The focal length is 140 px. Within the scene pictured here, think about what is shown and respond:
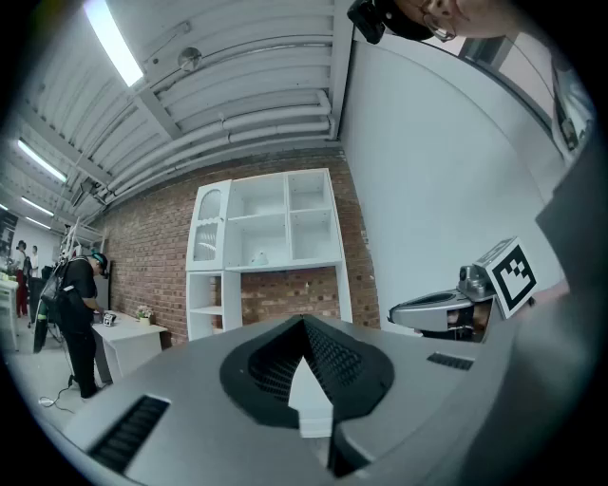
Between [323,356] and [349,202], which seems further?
[349,202]

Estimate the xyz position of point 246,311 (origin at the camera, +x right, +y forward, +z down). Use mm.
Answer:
(-443, 997, 526)

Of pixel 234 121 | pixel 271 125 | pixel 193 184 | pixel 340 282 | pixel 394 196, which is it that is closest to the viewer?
pixel 394 196

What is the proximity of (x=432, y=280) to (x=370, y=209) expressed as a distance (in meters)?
0.682

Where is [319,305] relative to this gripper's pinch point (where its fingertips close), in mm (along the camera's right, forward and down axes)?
(106, 898, 404)

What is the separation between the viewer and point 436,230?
18.59 inches

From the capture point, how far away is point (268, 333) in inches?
2.99

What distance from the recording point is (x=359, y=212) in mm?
1195

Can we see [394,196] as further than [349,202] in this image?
No

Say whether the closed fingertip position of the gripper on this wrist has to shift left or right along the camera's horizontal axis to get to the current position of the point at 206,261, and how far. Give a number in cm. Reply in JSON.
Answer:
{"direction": "left", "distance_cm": 60.5}

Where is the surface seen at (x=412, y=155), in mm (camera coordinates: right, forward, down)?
(514, 520, -420)

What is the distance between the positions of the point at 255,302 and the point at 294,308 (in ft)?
0.988

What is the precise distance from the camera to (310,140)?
4.470 feet

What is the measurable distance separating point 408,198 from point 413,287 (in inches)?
18.17

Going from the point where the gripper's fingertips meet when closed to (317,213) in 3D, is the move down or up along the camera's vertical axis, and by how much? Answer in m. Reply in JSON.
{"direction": "up", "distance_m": 0.246}

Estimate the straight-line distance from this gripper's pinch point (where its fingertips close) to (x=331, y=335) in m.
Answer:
0.037

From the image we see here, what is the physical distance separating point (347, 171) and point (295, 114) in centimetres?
71.8

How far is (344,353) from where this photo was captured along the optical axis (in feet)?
0.197

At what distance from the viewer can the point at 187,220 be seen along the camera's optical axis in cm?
121.5

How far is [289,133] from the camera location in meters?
1.251

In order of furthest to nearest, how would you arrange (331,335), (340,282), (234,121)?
(234,121) > (340,282) > (331,335)

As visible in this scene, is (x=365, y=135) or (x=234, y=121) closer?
(x=365, y=135)

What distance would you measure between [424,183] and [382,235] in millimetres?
472

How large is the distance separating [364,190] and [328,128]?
0.711 m

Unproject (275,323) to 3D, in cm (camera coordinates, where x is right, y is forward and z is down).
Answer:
(-2.0, 9.3, 5.7)

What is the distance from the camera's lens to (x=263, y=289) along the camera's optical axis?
104.2 cm

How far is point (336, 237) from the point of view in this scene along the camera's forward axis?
82.0 centimetres
